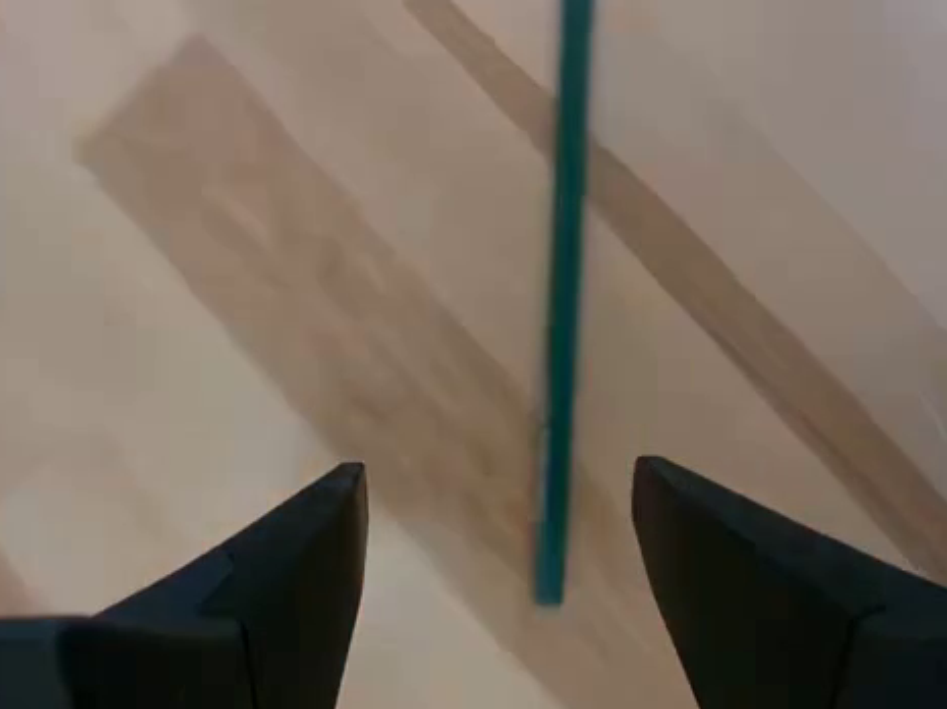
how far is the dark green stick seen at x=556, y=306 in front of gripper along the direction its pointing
That'd be 2.6 inches.
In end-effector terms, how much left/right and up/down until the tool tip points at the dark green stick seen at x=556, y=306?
Adjust 0.8 inches right and 0.6 inches up.
